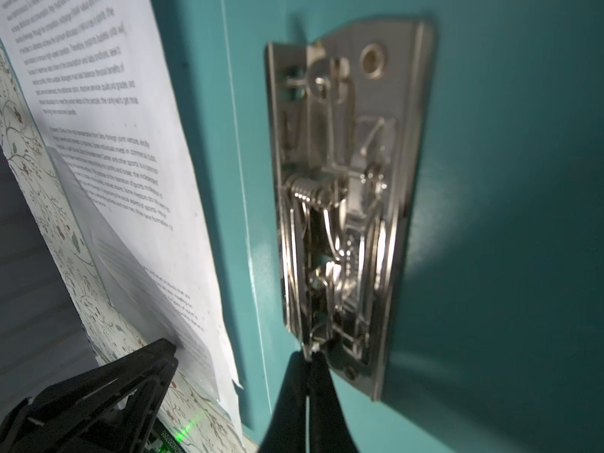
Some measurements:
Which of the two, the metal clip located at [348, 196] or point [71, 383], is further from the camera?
point [71, 383]
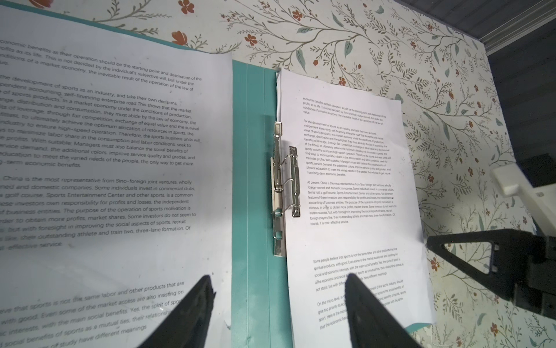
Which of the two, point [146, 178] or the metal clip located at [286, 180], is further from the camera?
metal clip located at [286, 180]
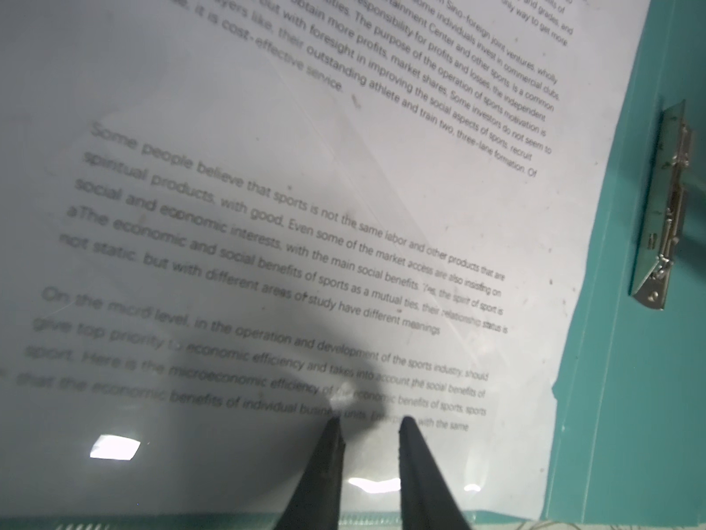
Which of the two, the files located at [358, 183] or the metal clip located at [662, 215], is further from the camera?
metal clip
